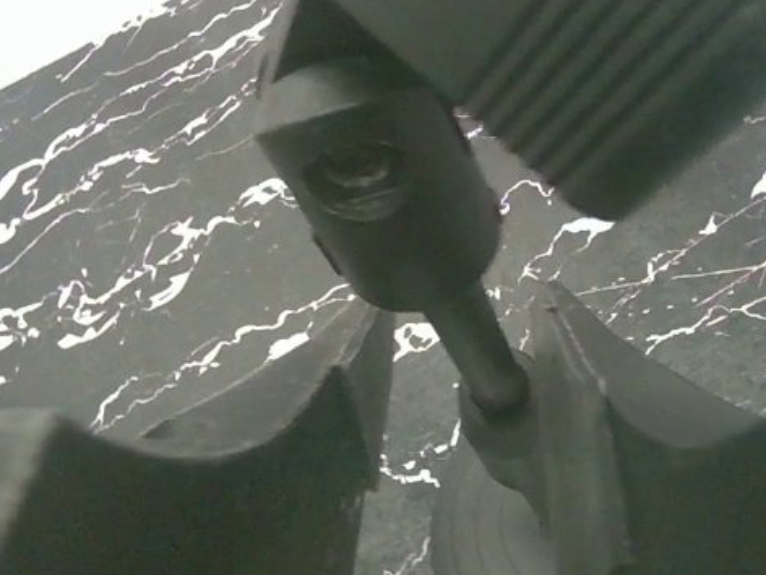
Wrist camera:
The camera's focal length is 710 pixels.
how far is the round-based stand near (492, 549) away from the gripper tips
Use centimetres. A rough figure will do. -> 17 cm.
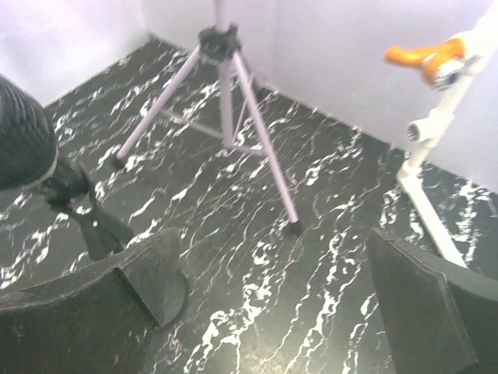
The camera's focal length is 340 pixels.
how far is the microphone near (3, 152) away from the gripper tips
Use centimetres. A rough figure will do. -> 11 cm.
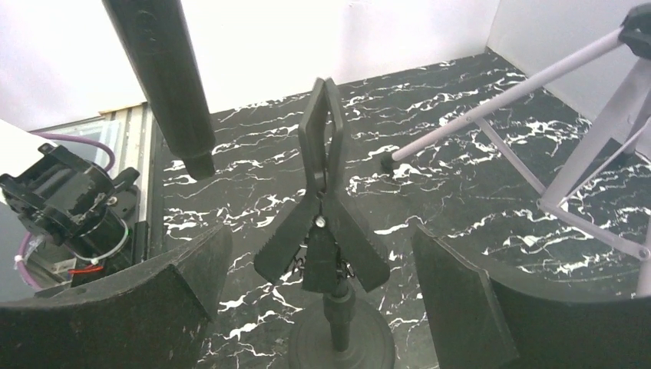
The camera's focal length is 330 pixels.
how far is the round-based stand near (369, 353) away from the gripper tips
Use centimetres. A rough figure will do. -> 25 cm.
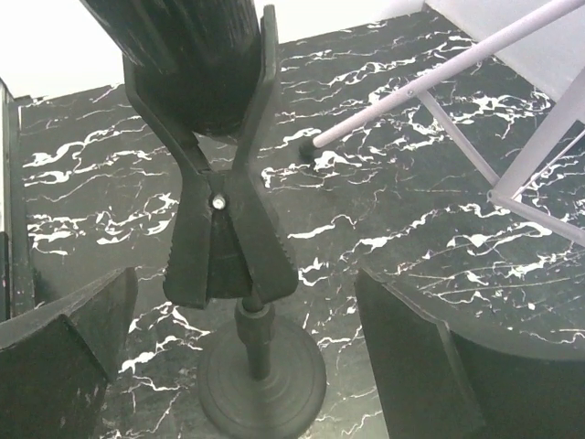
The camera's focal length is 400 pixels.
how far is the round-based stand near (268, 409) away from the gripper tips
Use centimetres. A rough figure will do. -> 22 cm.
